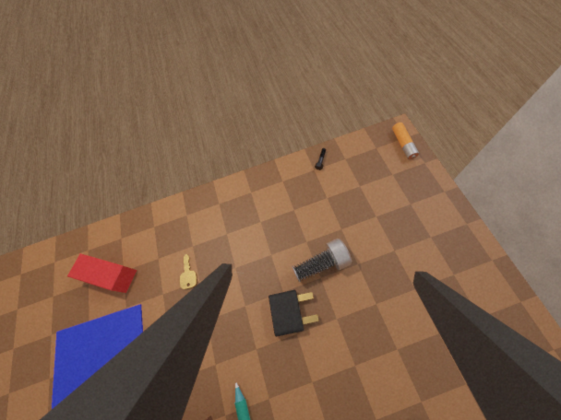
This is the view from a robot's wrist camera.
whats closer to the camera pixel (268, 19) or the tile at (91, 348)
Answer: The tile at (91, 348).
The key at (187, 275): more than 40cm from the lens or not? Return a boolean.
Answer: False
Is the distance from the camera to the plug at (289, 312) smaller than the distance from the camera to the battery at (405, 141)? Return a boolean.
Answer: True
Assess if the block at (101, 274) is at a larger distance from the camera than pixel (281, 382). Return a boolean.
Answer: True
